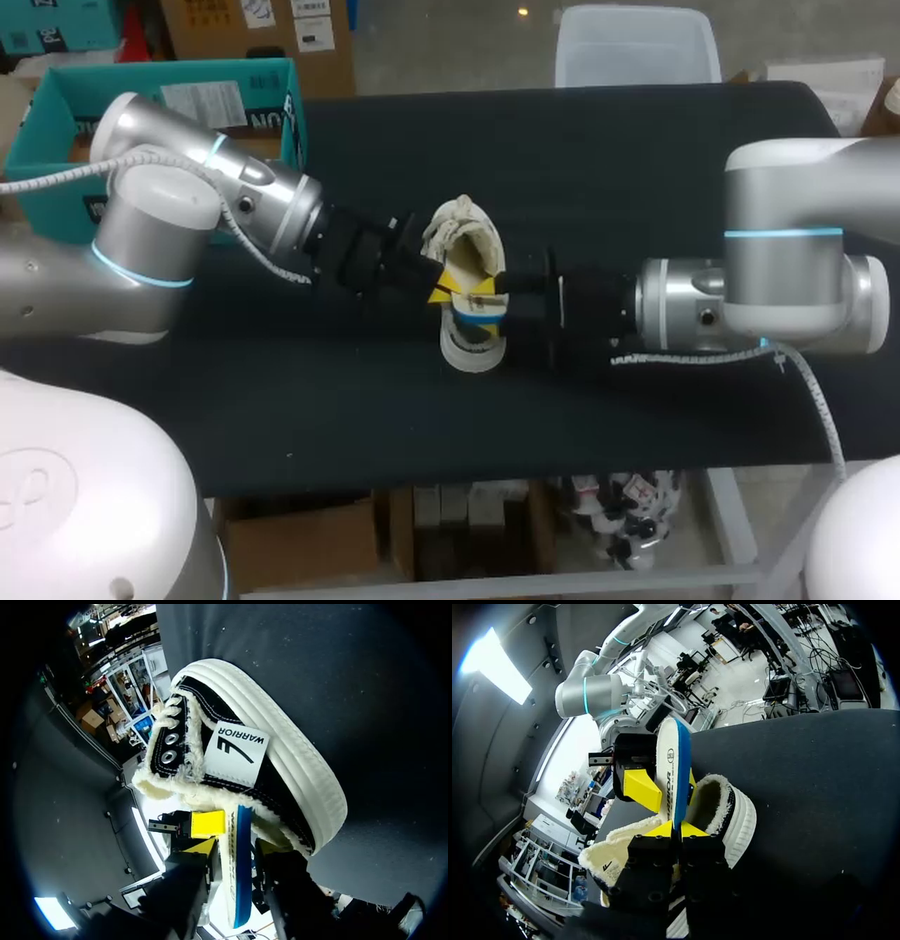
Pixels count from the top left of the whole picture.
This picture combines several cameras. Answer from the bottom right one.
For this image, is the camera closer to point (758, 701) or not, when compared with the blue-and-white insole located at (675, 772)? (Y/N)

N

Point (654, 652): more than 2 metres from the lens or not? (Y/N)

Y

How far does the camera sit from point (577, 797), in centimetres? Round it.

380 centimetres

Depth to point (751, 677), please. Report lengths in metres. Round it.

1.81 metres

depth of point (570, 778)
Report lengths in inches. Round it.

144 inches

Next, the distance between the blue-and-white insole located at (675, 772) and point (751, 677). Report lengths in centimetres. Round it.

252 centimetres

